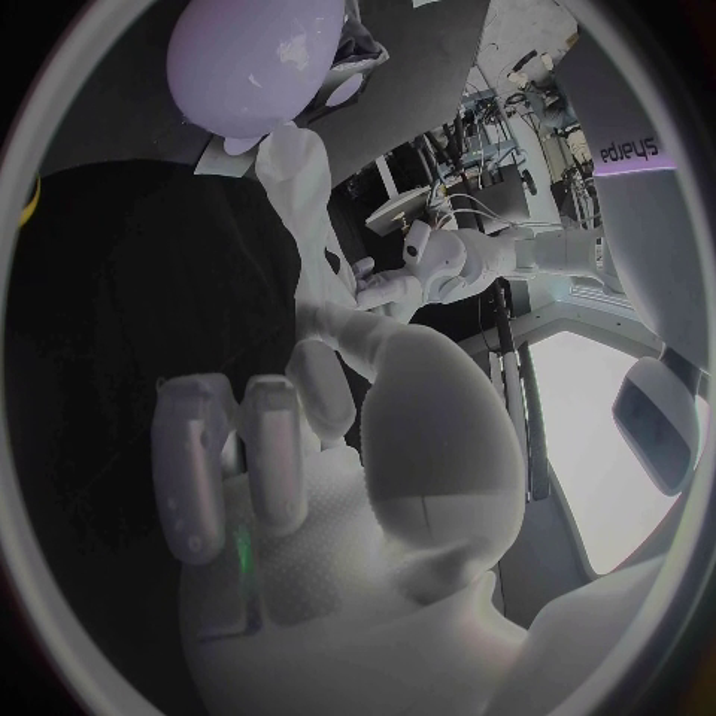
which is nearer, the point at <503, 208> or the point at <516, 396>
Pretty sure it's the point at <516, 396>.
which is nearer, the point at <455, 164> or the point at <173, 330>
Pretty sure it's the point at <173, 330>.
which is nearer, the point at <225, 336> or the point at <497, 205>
Pretty sure it's the point at <225, 336>.
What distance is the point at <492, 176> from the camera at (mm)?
I'd say 975 millimetres.
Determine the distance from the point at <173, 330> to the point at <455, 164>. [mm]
roughly 1082 millimetres
